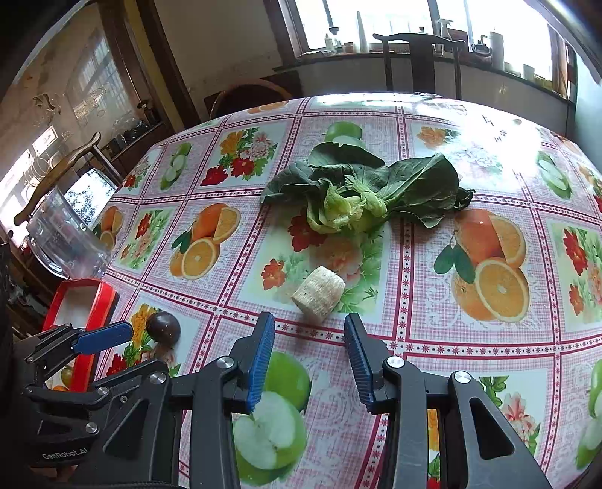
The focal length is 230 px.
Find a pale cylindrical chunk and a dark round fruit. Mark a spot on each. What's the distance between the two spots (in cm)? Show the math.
Pale cylindrical chunk: at (318, 294), depth ≈ 12.5 cm
Dark round fruit: at (161, 325), depth ≈ 13.9 cm
Offset across the image ≈ 11.4 cm
Depth offset = 13.9 − 12.5 = 1.4 cm
Total distance = √(offset across the image² + depth offset²) = √(11.4² + 1.4²) = 11.5 cm
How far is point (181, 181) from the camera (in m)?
0.275
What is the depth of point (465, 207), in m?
0.150
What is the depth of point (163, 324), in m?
0.139
